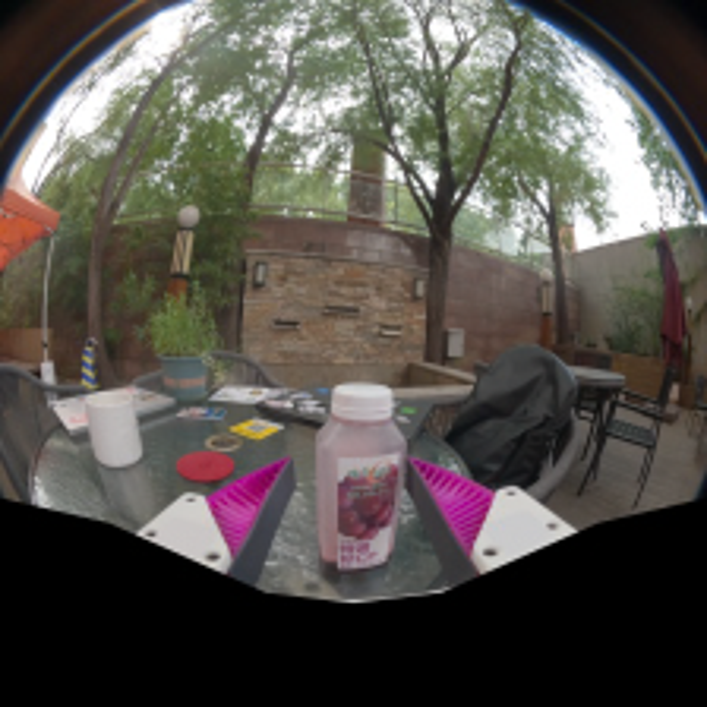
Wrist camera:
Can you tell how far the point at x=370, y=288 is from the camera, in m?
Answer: The point at x=370, y=288 sits about 3.55 m away.
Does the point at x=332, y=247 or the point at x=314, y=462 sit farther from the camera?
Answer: I think the point at x=332, y=247.
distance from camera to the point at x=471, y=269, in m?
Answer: The depth is 4.02 m.
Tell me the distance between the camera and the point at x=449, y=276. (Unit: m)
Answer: Maybe 3.92 m.
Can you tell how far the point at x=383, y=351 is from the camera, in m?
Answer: That's 3.68 m.
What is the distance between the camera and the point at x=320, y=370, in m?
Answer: The camera is 3.49 m from the point at x=320, y=370.
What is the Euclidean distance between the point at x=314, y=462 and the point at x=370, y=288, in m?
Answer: The distance is about 3.33 m.
